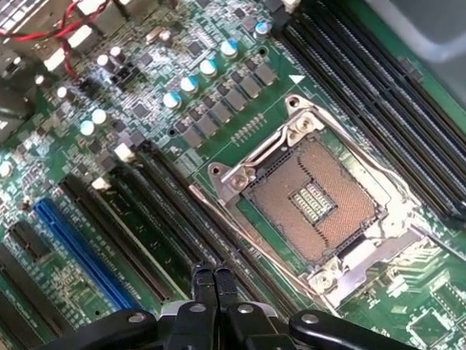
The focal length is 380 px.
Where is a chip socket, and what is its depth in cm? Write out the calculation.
Pixel: (307, 194)
Endpoints: (276, 161), (351, 242)
Span in pixels = sqrt((351 - 276)^2 + (242 - 161)^2) = 110 px
True span ≈ 5.9 cm
Depth = focal length * true span / span in pixels = 380 * 5.9 / 110 = 20.4 cm
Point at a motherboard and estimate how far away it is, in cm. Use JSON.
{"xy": [250, 126], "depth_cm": 20.5}
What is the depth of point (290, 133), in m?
0.202
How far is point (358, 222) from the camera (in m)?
0.199
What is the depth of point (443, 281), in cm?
19.7
